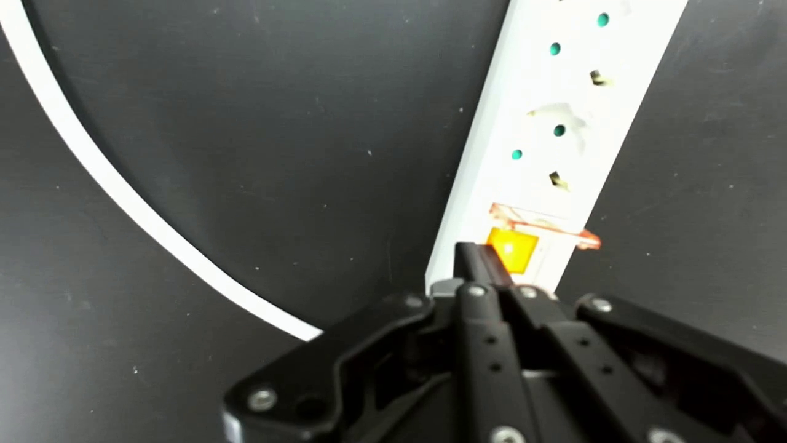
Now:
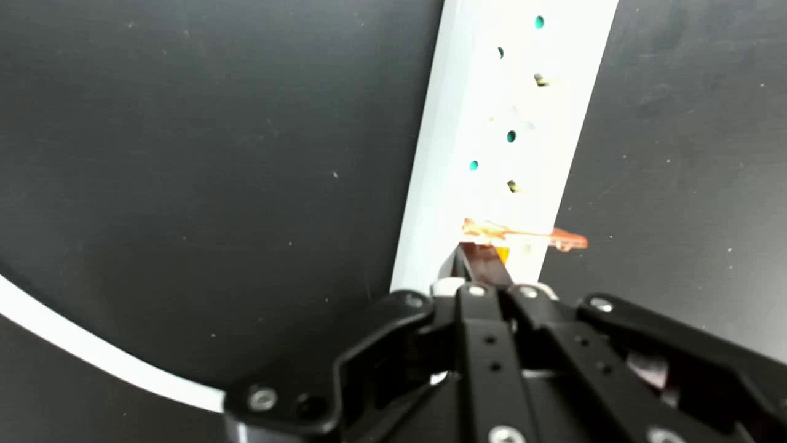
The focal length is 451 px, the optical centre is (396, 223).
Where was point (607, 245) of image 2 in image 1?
[643, 259]
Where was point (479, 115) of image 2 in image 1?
[499, 117]
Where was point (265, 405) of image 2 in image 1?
on the gripper
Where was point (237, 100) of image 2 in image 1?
[292, 79]
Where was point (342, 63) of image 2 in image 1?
[385, 54]
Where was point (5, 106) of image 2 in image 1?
[125, 67]
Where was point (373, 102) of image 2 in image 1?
[410, 92]
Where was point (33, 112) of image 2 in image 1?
[143, 74]
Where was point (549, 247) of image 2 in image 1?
[575, 251]
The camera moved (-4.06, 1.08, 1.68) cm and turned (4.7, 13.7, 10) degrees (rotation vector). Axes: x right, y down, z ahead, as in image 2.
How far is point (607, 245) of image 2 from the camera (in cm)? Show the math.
Same point in image 1: (643, 259)
Lens distortion: small
With the camera's turn undone = (643, 259) rotated by (-4.7, -13.7, -10) degrees = (524, 260)
Shift in x = 524 - 607 = -83 px
Pixels from centre = 524 - 396 = 128 px
Depth = (focal length * move right - pixels from centre * move ahead) / shift = (451 * (-4.06) - 128 * 1.68) / (-83) = (-1831.06 - 215.04) / (-83) = -2046.1 / (-83) = 24.7 cm
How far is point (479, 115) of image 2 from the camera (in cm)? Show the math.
Same point in image 1: (499, 117)
Lens distortion: small
With the camera's turn undone = (499, 117) rotated by (-4.7, -13.7, -10) degrees = (373, 151)
Shift in x = 373 - 479 = -106 px
Pixels from centre = 373 - 396 = -23 px
Depth = (focal length * move right - pixels from centre * move ahead) / shift = (451 * (-4.06) - (-23) * 1.68) / (-106) = (-1831.06 - (-38.64)) / (-106) = -1792.42 / (-106) = 16.9 cm
